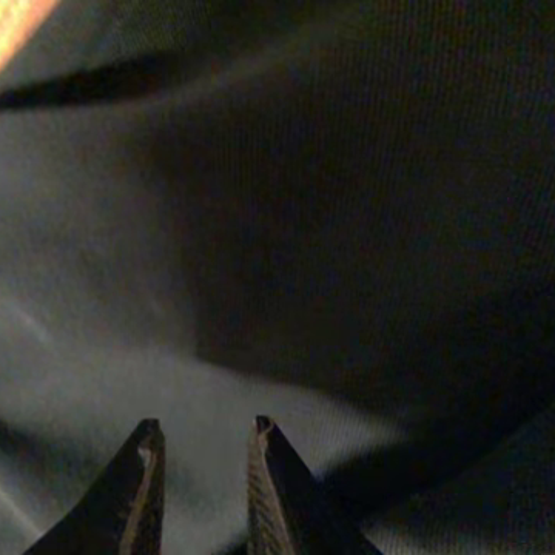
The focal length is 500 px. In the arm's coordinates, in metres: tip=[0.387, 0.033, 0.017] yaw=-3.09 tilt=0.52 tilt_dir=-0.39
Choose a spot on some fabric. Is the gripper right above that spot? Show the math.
Fabric: at (350, 236)
Spot straight below the gripper: (248, 412)
Error right in the image ≈ 0.020 m
Error up in the image ≈ 0.041 m
Image right, in the arm's axes = (cos(yaw), sin(yaw)) = (cos(-3.09), sin(-3.09)) = (-0.999, -0.052)
Image up, in the arm's axes = (-sin(yaw), cos(yaw)) = (0.052, -0.999)
Move = error right × image right + error up × image up = 0.020 × (-0.999, -0.052) + 0.041 × (0.052, -0.999) = (-0.018, -0.042) m
Goal = tip + move = (0.387, 0.033) + (-0.018, -0.042) = (0.369, -0.009) m
Distance to move = √((-0.018)² + (-0.042)²) = 0.046 m
Lined up (within 0.02 m)? 0.046 ≥ 0.02, so no
